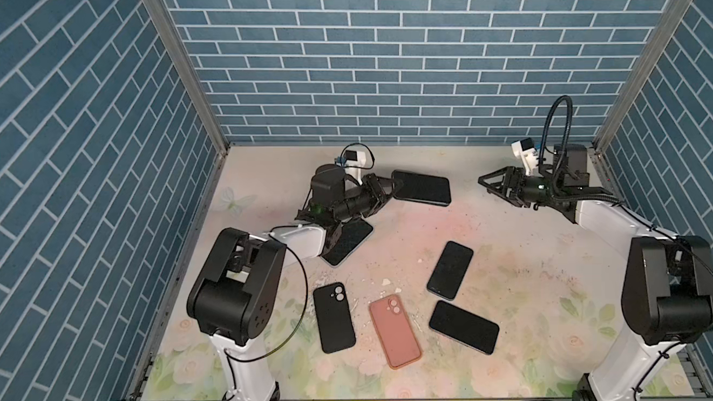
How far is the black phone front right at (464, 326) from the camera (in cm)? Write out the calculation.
Opposite edges: (431, 311), (497, 341)
Actual size: about 15.2 cm
Size in the image = sqrt((497 - 431)^2 + (341 - 311)^2) = 72 px
Focal length: about 400 px
Depth = focal length * actual size / size in the image = 400 * 15.2 / 72 = 84.4 cm
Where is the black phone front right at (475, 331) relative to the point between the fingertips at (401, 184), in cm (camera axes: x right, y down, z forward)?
16.5, 33.2, -1.6
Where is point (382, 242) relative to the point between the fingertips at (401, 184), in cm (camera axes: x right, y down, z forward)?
-4.9, 15.1, 11.6
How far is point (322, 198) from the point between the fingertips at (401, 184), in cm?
22.1
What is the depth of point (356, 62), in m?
1.05
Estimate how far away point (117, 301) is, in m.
0.80
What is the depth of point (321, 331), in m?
0.87
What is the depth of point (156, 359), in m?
0.84
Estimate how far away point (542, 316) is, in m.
0.90
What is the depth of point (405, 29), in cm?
97.4
